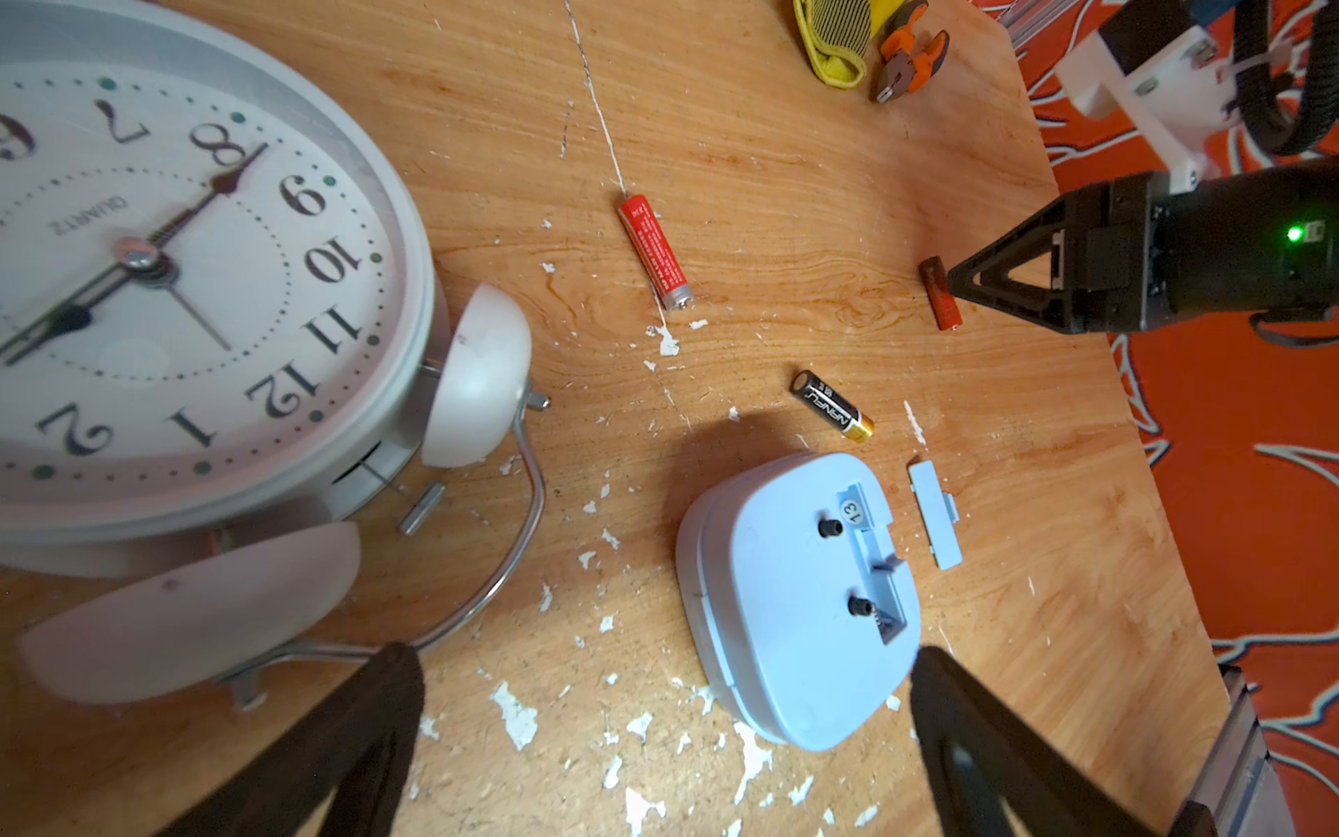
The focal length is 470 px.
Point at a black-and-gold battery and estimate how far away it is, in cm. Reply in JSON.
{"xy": [811, 390], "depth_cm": 23.3}
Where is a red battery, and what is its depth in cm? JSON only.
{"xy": [634, 213], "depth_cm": 20.3}
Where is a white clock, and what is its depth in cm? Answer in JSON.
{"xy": [220, 286], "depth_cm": 10.0}
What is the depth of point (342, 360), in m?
0.107
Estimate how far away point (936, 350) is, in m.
0.321
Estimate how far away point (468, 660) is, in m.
0.144
